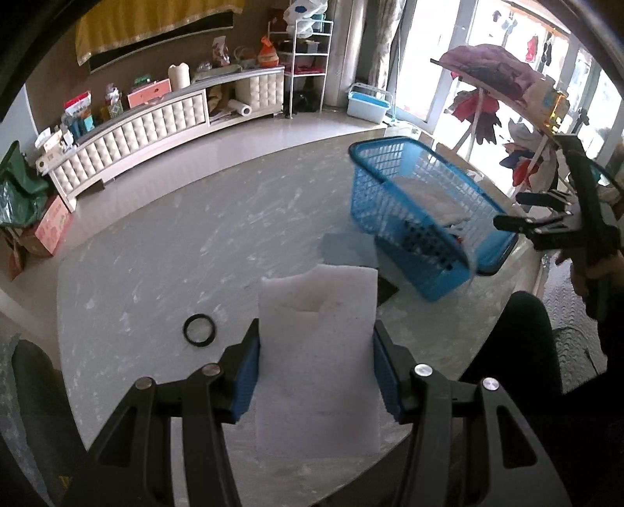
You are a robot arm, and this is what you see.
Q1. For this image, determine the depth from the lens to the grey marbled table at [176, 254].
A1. 13.0 inches

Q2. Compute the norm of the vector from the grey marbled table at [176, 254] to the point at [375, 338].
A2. 13.5 inches

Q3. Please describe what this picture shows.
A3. A wide-angle view shows a gripper over a grey marbled table holding a white cloth, a blue plastic basket and a black ring, with a cluttered room and another hand-held gripper in the background.

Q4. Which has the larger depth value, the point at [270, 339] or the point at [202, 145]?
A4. the point at [202, 145]

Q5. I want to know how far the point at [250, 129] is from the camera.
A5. 54.2 inches

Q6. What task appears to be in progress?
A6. White cloth on a table appears to be being folded or sorted with grippers.

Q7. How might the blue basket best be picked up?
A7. Grip it by its rim.

